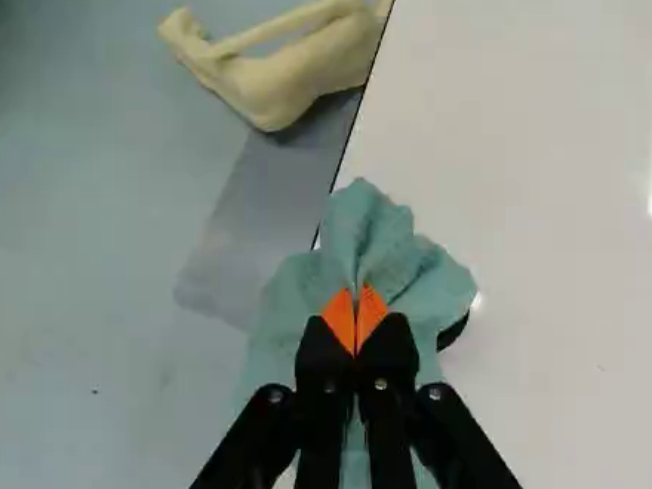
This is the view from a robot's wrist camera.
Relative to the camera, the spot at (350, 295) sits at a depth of 18.3 cm.
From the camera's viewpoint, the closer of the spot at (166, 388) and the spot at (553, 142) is the spot at (553, 142).
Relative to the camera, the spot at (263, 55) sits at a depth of 108.5 cm.
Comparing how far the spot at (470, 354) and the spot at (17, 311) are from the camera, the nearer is the spot at (470, 354).
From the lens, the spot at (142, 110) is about 142.2 cm away.
